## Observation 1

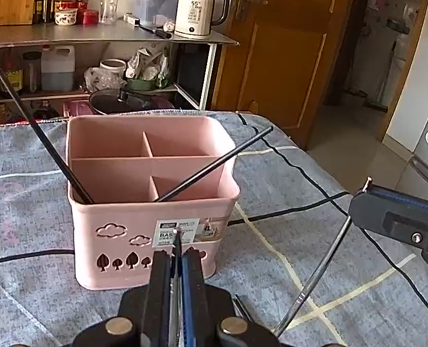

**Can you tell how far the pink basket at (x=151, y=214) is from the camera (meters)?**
0.265 m

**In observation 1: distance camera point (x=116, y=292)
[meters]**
0.300 m

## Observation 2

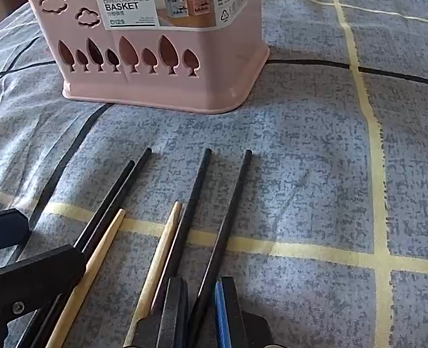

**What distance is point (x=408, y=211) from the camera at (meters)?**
0.137 m

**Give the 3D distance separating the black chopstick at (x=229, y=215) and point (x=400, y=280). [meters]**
0.079 m

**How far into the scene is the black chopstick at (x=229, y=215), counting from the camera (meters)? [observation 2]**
0.148 m

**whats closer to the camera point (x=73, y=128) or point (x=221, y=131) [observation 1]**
point (x=73, y=128)

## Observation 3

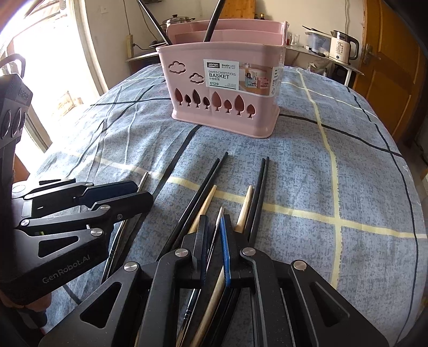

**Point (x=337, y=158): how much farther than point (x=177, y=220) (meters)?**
0.024 m

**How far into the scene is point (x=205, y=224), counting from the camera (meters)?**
0.107 m

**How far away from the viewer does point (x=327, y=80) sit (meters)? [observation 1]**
1.939 m

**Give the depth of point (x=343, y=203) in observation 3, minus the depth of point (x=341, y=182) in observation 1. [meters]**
-1.905 m

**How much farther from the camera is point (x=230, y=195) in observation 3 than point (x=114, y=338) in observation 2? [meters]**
0.026 m

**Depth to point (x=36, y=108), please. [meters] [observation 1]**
1.421 m

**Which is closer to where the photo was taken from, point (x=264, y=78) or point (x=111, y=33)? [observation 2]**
point (x=111, y=33)

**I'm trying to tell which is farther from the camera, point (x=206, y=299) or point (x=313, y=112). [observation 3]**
point (x=313, y=112)

